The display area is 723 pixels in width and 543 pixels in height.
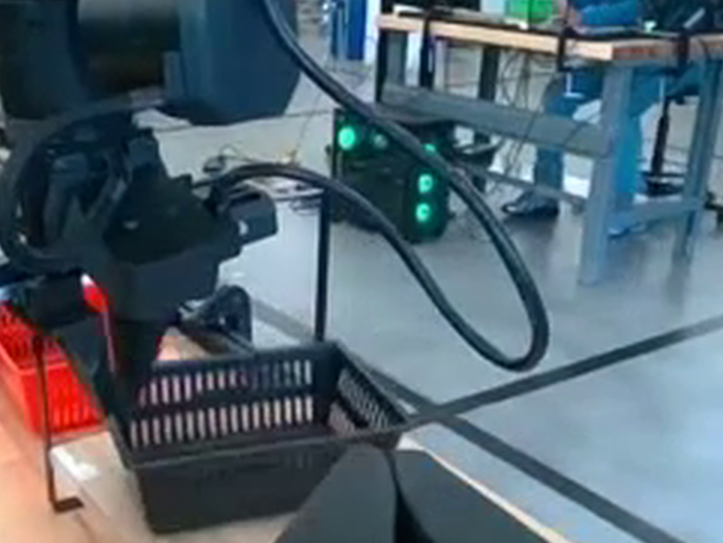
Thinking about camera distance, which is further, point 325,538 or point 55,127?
point 55,127

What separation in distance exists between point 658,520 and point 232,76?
6.087 ft

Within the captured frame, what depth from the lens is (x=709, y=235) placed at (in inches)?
153.71

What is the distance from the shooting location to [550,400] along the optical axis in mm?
2486

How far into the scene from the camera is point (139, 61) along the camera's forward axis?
37.2 centimetres

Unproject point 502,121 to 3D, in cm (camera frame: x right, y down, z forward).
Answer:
(49.4, -53.3, 355.0)

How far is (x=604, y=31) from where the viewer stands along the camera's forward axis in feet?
10.725

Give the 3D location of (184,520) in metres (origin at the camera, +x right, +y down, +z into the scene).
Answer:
(-0.093, 0.130, 0.489)

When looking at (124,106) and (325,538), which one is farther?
(124,106)

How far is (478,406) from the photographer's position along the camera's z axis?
2405 mm

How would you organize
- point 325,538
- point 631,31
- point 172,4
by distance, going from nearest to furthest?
point 325,538 < point 172,4 < point 631,31

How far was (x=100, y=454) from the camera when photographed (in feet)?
1.811

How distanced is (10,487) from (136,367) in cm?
18.4

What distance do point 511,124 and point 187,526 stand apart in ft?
10.392

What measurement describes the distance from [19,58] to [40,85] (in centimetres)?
1.4

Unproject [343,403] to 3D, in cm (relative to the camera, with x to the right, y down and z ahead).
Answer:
(-1.3, 8.6, 62.2)

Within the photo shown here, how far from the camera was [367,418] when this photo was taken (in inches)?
23.32

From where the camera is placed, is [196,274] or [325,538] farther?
[196,274]

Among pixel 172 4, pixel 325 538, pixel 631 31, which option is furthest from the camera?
pixel 631 31

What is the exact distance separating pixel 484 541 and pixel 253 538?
0.435 m

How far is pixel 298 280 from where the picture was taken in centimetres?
319.1

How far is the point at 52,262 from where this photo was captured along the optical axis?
1.414 ft

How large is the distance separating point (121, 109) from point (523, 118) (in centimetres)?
321.7
